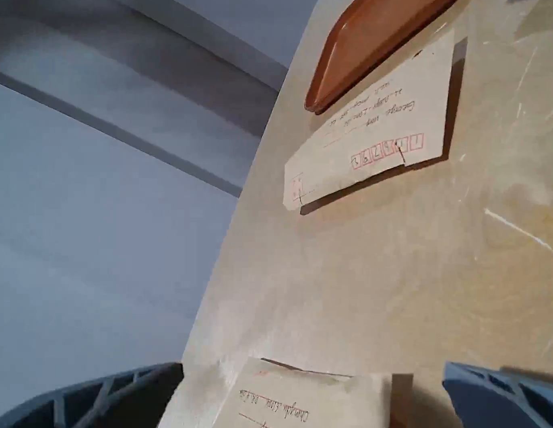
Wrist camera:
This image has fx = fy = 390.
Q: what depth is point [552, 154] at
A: Its depth is about 5.8 in.
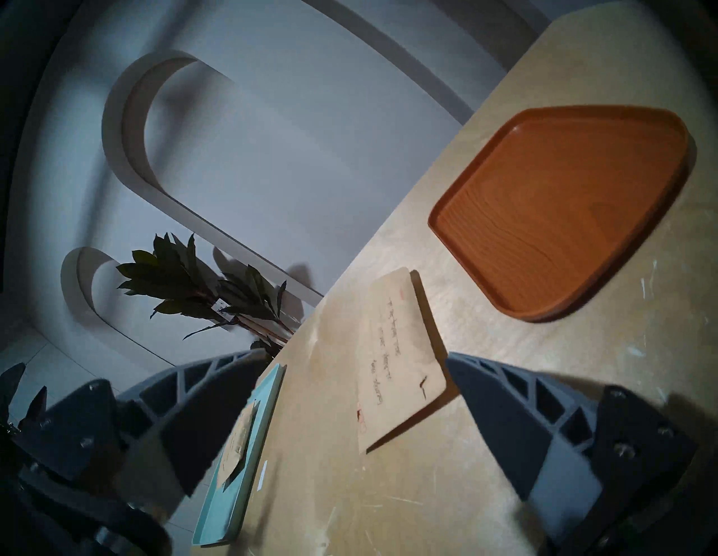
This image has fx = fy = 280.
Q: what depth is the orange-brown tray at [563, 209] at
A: Its depth is about 6.7 in.
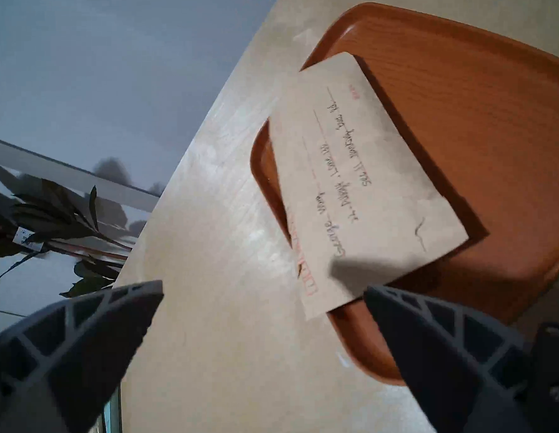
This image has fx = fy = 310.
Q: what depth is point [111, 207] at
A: Its depth is about 57.4 in.
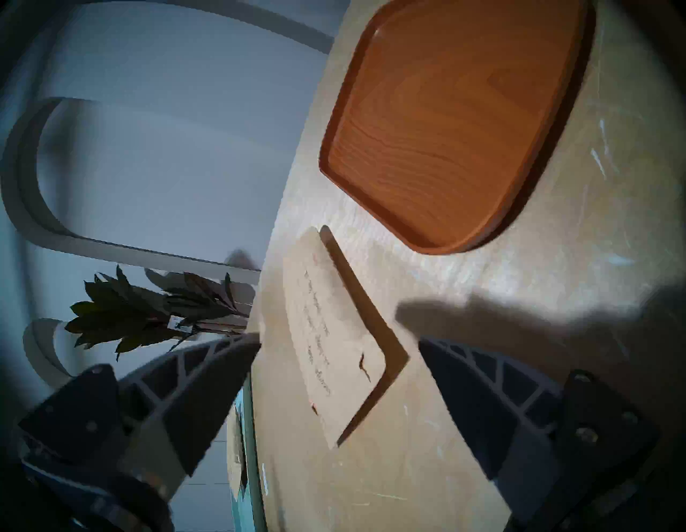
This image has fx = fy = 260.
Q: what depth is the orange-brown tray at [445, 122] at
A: Its depth is about 5.2 in.
